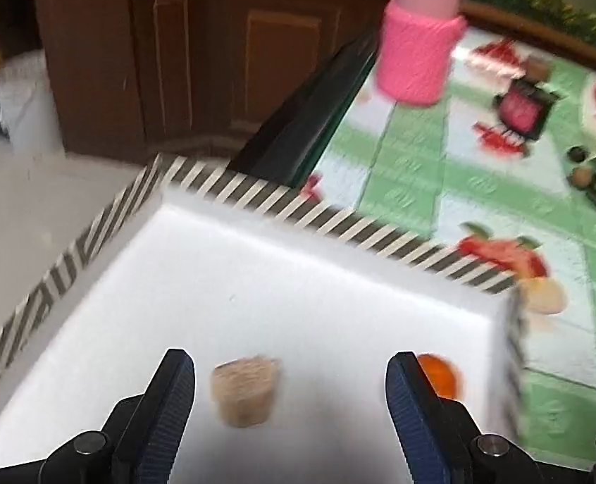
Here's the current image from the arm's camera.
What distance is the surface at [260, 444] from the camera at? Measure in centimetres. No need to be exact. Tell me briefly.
The distance from the camera to the surface at [260, 444] is 17 centimetres.
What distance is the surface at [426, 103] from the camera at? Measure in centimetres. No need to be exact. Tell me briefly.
The distance from the camera to the surface at [426, 103] is 44 centimetres.
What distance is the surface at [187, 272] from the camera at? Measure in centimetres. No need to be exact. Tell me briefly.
The distance from the camera to the surface at [187, 272] is 24 centimetres.
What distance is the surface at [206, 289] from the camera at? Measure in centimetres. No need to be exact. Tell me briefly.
The distance from the camera to the surface at [206, 289] is 23 centimetres.
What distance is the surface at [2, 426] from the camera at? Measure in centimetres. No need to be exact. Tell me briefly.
The distance from the camera to the surface at [2, 426] is 15 centimetres.
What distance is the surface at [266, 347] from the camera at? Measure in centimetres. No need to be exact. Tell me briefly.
The distance from the camera to the surface at [266, 347] is 21 centimetres.
